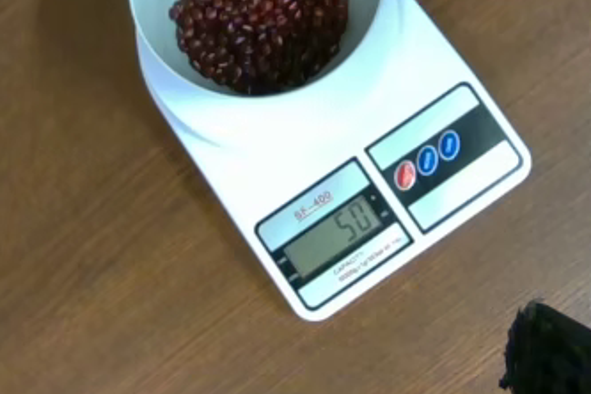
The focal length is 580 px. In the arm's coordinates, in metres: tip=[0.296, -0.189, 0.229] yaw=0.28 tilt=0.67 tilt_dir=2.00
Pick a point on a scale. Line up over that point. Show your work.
Scale: at (352, 164)
Where the gripper would land: (293, 274)
Offset right in the image ≈ 0.032 m
Offset up in the image ≈ 0.058 m
Image right, in the arm's axes = (cos(yaw), sin(yaw)) = (cos(0.28), sin(0.28)) = (0.961, 0.276)
Image up, in the arm's axes = (-sin(yaw), cos(yaw)) = (-0.276, 0.961)
Move = offset right × image right + offset up × image up = 0.032 × (0.961, 0.276) + 0.058 × (-0.276, 0.961) = (0.015, 0.065) m
Target = tip + move = (0.296, -0.189) + (0.015, 0.065) = (0.311, -0.124) m
Length of the move = √(0.015² + 0.065²) = 0.067 m
Lined up before moving (within 0.02 m)? 0.067 ≥ 0.02, so no
